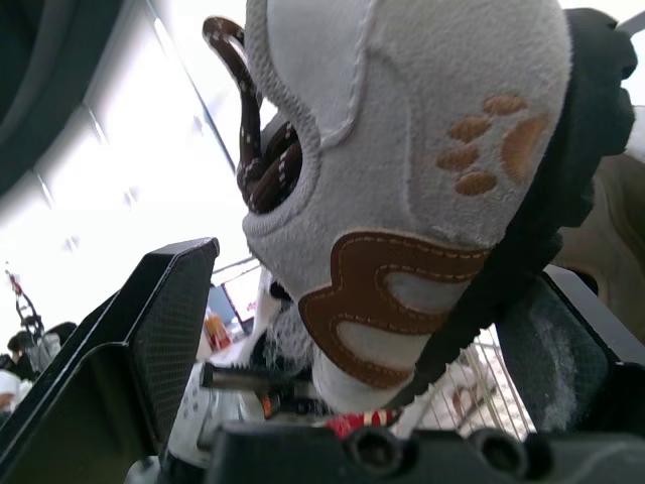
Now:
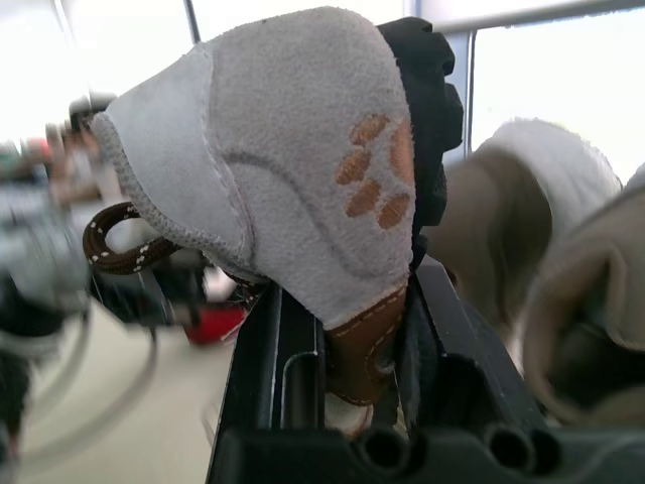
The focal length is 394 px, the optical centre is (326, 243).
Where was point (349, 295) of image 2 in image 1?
moved
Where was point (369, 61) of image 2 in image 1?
moved
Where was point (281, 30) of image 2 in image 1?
out of view
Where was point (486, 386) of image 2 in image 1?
on the gripper
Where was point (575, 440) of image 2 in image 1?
on the gripper
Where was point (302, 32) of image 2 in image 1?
out of view
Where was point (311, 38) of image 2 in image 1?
out of view
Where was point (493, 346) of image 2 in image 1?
on the gripper
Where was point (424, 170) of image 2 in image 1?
on the gripper
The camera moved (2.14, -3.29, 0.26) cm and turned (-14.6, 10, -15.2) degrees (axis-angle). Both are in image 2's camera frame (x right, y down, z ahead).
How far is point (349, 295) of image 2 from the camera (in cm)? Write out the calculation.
In image 1: it moved, so can't triangulate
Depth ≈ 6.4 cm
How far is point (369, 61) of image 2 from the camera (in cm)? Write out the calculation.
In image 1: it moved, so can't triangulate
Depth ≈ 6.1 cm
